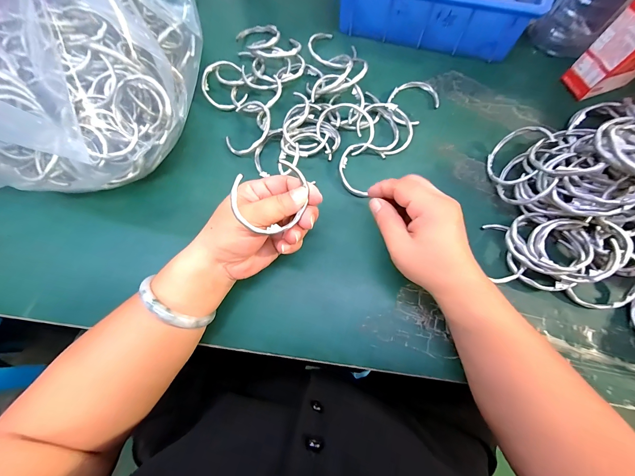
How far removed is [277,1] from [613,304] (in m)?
0.565

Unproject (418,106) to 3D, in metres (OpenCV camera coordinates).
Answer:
(0.127, -0.165, 0.345)

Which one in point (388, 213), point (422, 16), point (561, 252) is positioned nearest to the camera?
point (388, 213)

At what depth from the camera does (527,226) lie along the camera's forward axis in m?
0.293

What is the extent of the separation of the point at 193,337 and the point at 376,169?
26.4 cm

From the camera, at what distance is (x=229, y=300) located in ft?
0.933

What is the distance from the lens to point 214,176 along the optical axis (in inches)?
13.26

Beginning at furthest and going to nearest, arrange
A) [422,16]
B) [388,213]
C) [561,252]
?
[422,16]
[561,252]
[388,213]

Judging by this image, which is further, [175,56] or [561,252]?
[175,56]

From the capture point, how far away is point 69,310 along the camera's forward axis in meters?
0.299

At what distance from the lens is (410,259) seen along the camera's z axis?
0.228 m

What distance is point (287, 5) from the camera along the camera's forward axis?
41.3 centimetres

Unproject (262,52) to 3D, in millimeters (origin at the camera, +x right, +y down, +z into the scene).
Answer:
(-71, -241, 357)

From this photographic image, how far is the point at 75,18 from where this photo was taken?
0.926 feet

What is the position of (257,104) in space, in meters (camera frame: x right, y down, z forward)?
(-0.073, -0.161, 0.333)

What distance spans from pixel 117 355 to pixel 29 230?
204 millimetres

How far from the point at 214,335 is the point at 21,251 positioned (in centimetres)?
23.5

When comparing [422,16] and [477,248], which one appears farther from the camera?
[422,16]

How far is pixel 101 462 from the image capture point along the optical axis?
218mm

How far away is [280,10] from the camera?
409 millimetres

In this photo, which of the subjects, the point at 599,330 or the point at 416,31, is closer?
the point at 599,330

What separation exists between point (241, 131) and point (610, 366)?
0.457 metres

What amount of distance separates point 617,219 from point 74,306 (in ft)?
1.843
